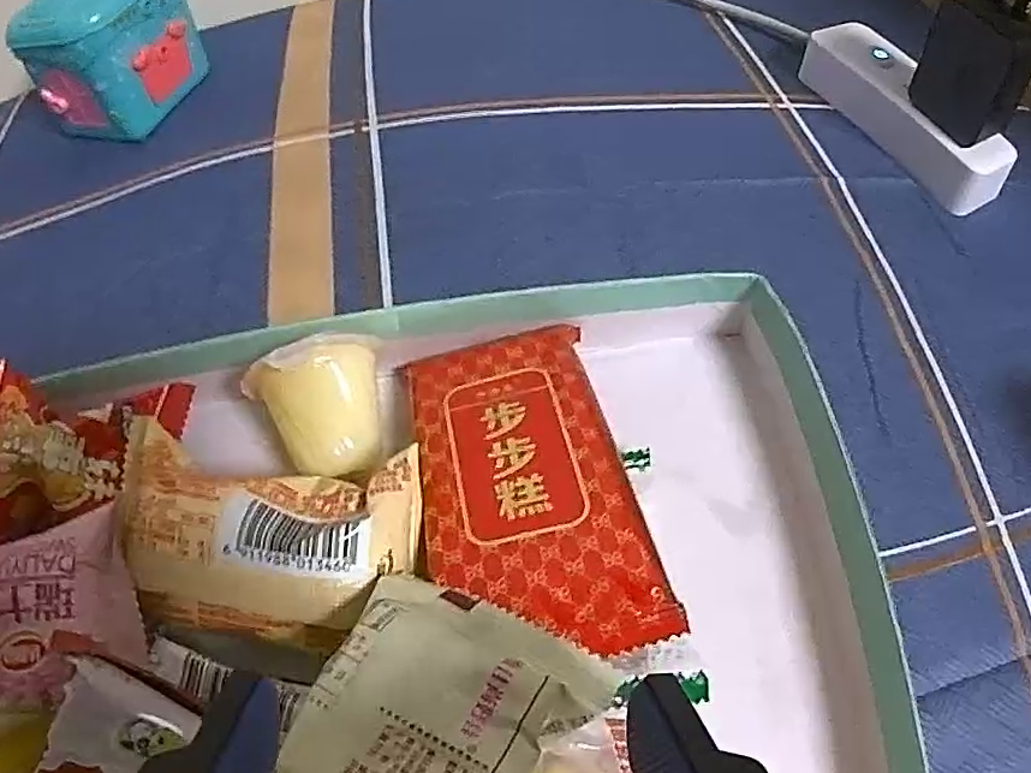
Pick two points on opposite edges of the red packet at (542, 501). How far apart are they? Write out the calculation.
Real size ≈ 5.7 cm
Opposite edges: (422, 547), (624, 470)
Apparent size = √((624 - 422)² + (547 - 470)²) = 216 px
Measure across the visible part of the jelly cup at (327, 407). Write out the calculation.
Real size ≈ 3.8 cm
Opposite edges: (267, 423), (387, 393)
Apparent size = √((387 - 267)² + (423 - 393)²) = 124 px
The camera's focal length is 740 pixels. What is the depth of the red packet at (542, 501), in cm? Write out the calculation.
Distance from the camera = focal length · real size / apparent size = 740 · 5.7 / 216 = 19.5 cm
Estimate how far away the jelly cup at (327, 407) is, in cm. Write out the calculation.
Distance from the camera = focal length · real size / apparent size = 740 · 3.8 / 124 = 22.7 cm
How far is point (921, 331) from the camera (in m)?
0.243
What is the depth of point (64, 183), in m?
0.332
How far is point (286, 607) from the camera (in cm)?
18.5
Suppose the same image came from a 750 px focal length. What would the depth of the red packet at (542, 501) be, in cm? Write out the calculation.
Distance from the camera = focal length · real size / apparent size = 750 · 5.7 / 216 = 19.8 cm
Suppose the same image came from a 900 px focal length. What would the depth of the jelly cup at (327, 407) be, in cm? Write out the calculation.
Distance from the camera = focal length · real size / apparent size = 900 · 3.8 / 124 = 27.6 cm
